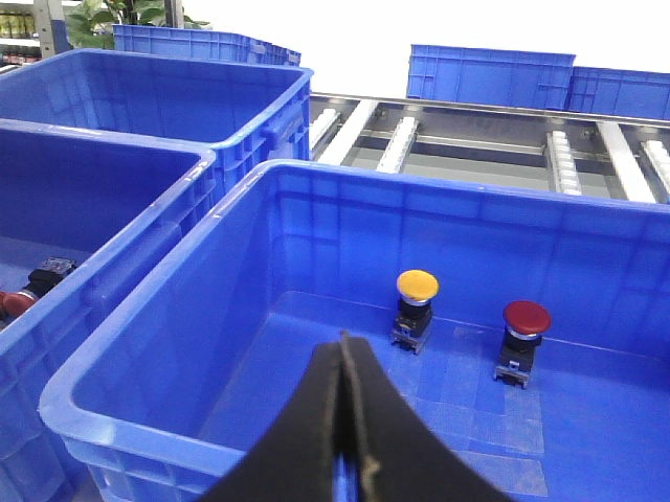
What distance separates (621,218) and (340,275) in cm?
27.1

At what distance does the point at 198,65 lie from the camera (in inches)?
32.89

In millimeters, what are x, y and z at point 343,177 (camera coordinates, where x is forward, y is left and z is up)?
(496, -12, 60)

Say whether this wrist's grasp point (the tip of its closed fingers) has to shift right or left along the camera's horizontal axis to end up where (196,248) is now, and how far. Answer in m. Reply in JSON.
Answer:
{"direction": "left", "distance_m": 0.106}

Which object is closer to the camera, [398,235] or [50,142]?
[398,235]

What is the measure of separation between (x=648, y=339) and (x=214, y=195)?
0.45 meters

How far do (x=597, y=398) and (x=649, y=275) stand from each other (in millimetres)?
121

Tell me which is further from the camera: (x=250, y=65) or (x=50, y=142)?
(x=250, y=65)

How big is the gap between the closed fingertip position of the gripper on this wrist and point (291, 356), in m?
0.41

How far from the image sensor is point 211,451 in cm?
24.7

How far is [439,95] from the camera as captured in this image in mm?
1516

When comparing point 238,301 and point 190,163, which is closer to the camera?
point 238,301

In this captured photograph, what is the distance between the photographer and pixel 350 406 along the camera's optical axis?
0.290 feet

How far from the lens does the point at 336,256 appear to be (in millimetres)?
548

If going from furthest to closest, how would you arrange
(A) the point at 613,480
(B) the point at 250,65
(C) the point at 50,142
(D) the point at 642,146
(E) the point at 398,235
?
(D) the point at 642,146 > (B) the point at 250,65 > (C) the point at 50,142 > (E) the point at 398,235 > (A) the point at 613,480

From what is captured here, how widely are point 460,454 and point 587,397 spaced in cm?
13.8

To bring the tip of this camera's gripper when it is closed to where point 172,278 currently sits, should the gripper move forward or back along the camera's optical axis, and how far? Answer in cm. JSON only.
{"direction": "forward", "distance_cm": 24.6}

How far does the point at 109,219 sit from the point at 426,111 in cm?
75.7

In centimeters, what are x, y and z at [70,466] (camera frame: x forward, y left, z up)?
(36.9, 18.5, -16.2)

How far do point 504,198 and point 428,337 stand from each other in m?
0.16

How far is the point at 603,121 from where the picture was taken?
1.07 m

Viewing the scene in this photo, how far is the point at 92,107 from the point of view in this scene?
922mm

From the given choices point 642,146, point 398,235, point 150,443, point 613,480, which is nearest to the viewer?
point 150,443

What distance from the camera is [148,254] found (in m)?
0.41

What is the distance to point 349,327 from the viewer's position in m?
0.55

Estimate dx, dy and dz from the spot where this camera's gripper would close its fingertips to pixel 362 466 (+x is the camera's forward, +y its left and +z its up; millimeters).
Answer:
(-47, -1, 1)

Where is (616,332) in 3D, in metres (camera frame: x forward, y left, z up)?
(0.505, -0.276, -0.090)
